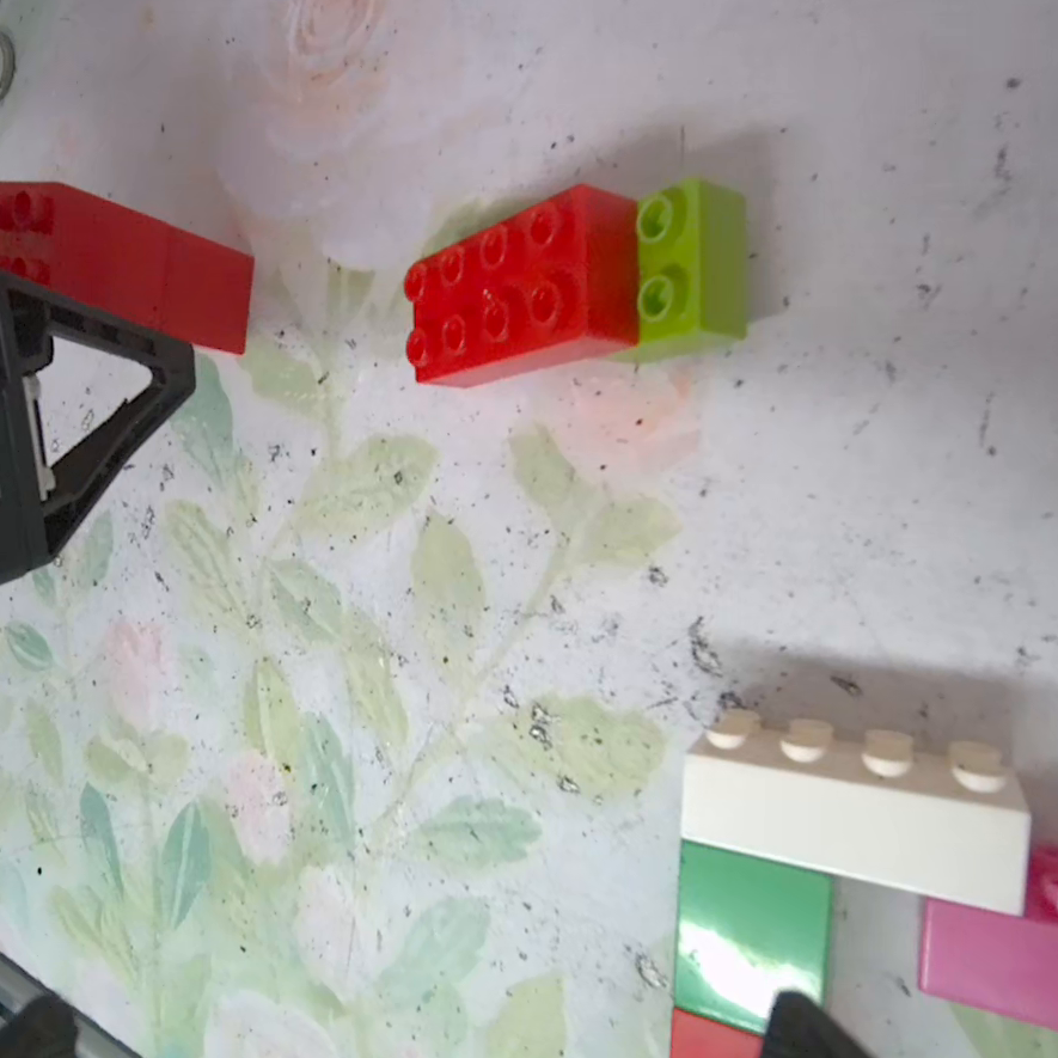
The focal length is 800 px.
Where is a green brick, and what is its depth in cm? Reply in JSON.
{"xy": [752, 905], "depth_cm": 17.7}
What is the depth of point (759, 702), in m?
0.203
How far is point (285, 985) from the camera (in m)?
0.299
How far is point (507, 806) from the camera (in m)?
0.243
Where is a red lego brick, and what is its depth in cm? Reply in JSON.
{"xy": [521, 297], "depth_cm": 19.4}
